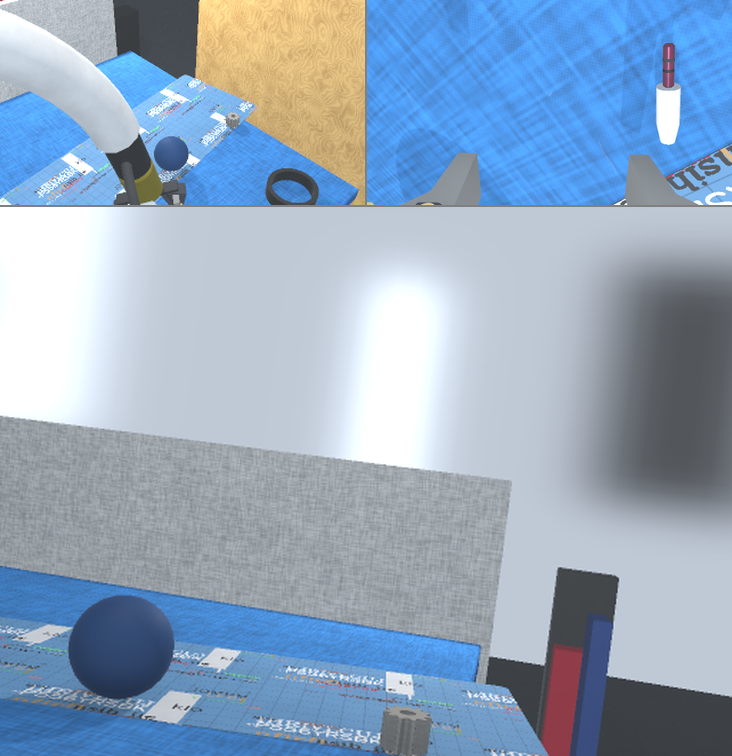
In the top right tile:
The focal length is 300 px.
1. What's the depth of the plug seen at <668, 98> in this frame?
approx. 9.5 centimetres
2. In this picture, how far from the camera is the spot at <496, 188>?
approx. 14.6 centimetres
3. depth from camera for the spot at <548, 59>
approx. 10.9 centimetres
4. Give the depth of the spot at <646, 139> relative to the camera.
approx. 11.1 centimetres
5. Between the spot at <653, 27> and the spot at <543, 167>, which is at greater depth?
the spot at <543, 167>
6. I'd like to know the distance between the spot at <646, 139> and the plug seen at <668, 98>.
approx. 2.3 centimetres
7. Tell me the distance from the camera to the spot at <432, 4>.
approx. 11.2 centimetres
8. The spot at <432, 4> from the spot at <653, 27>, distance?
approx. 8.0 centimetres
